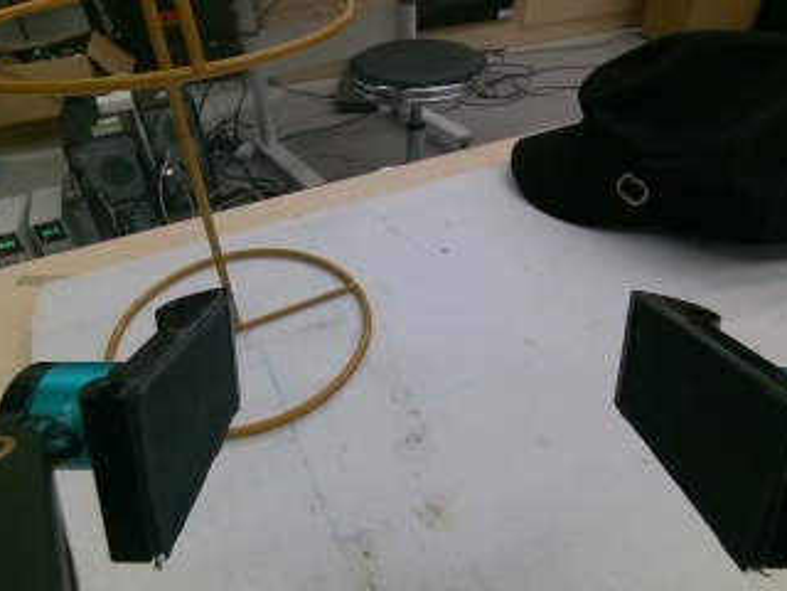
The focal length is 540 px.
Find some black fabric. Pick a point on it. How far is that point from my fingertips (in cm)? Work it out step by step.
Where the fingertips would meet: at (422, 331), depth ≈ 11.4 cm
Black fabric: at (734, 131), depth ≈ 33.7 cm
Forward = object depth - fingertip depth = 33.7 - 11.4 = 22.3 cm
Right of the fingertips ≈ 21.8 cm
Down from the fingertips ≈ -11.2 cm
Total distance = √(forward² + right² + down²) = √(22.3² + 21.8² + (-11.2)²) = 33.1 cm
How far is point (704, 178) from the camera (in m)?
0.34
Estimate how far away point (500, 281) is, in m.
0.36
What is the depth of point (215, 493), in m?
0.25
